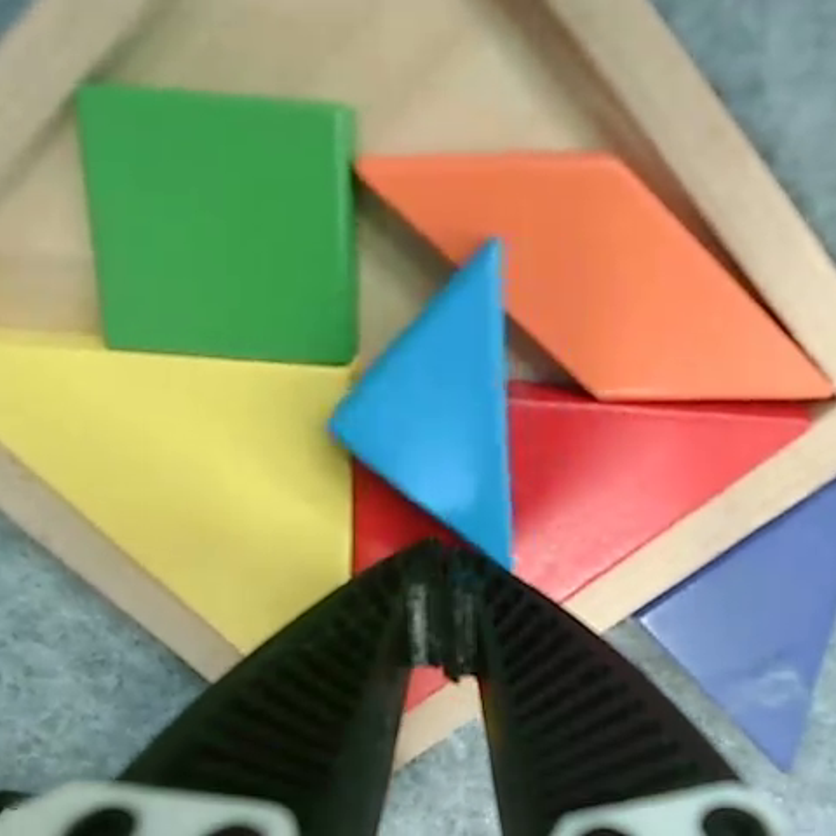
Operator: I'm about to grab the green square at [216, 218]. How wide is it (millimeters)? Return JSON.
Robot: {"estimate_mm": 35}
